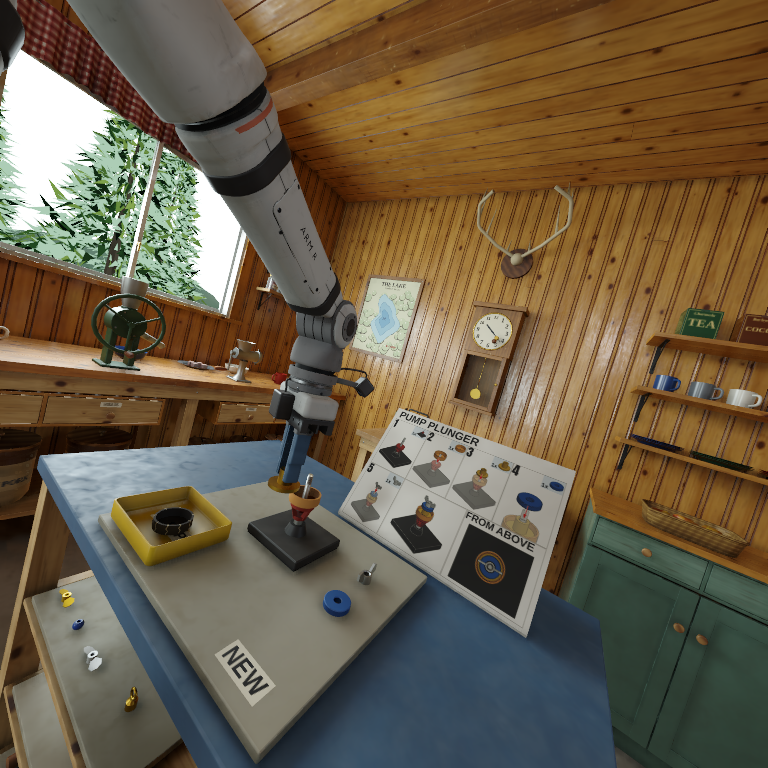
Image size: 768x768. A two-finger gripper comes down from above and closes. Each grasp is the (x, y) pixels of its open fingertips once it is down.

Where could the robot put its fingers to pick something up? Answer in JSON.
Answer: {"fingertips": [[315, 598], [357, 612]]}

